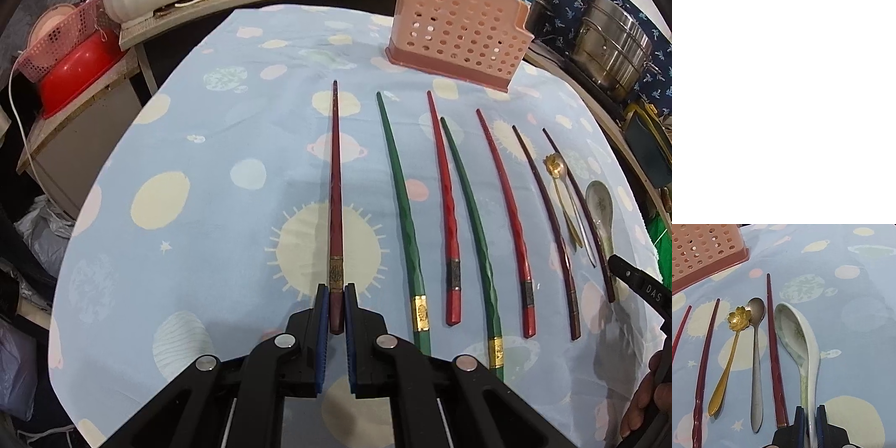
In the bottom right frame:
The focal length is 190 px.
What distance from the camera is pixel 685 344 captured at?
21.1cm

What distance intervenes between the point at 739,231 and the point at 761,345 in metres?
0.215

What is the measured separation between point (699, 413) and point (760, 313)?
4.54 inches

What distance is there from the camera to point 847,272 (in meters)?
0.212

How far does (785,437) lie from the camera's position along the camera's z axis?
8.5 cm

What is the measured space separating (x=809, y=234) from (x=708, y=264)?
6.88 inches

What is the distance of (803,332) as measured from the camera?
0.156m

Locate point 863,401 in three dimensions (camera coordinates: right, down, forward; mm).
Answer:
(53, 43, 116)

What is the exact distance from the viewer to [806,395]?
0.130 m

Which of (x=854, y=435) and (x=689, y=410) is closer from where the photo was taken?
(x=854, y=435)

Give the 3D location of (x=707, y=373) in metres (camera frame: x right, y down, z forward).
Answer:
(-0.074, 0.034, 0.173)

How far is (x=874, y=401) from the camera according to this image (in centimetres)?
11.4

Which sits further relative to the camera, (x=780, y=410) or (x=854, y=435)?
(x=780, y=410)

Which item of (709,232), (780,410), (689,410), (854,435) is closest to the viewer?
(854,435)

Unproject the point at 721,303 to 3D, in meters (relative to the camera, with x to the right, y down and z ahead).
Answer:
(-0.082, -0.044, 0.242)

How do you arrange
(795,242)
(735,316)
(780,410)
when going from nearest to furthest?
(780,410)
(735,316)
(795,242)

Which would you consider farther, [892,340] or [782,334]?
[782,334]

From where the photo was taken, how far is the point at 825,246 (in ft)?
0.866

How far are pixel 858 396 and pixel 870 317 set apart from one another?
0.251 feet

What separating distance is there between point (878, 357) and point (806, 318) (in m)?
0.076

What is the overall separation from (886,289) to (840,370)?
109mm

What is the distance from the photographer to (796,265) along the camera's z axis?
0.822 feet

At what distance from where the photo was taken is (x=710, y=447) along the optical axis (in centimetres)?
12.5
